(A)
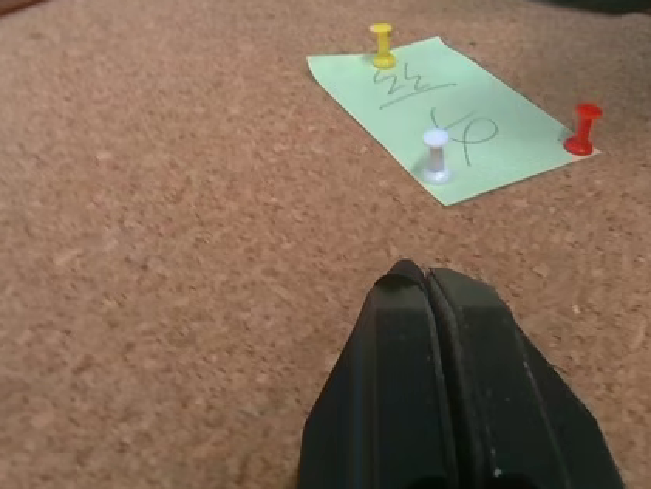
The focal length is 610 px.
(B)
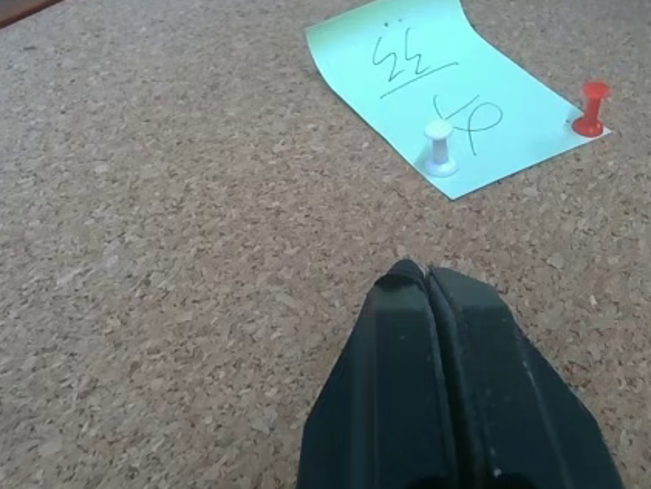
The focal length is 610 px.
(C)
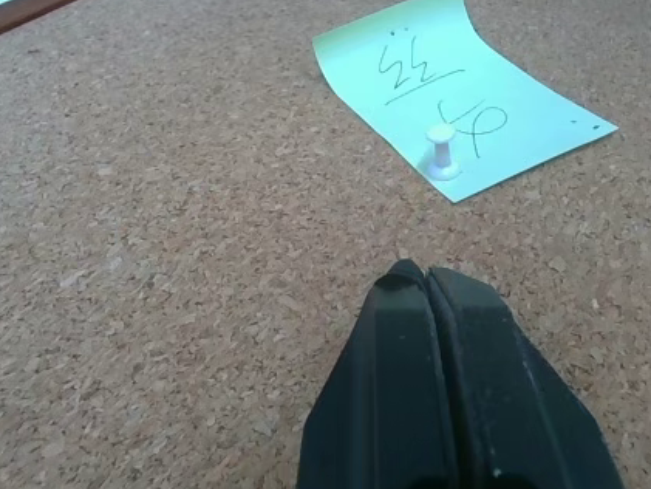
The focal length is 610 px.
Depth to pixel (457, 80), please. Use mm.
172 millimeters
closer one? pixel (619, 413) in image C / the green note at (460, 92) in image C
pixel (619, 413) in image C
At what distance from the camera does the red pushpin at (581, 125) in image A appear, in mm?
149 millimeters
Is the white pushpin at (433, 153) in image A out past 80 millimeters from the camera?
yes
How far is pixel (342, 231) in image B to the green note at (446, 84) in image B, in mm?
66 millimeters
